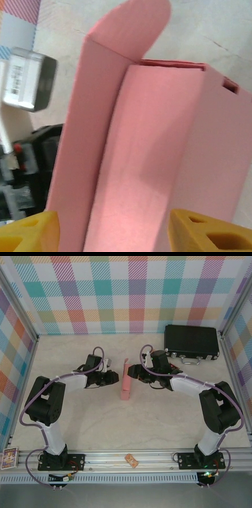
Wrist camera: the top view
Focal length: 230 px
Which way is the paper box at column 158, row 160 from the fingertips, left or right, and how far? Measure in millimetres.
From here, 21 mm to the right.
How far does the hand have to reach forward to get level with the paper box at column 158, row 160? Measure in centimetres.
2.3 cm from the fingertips.
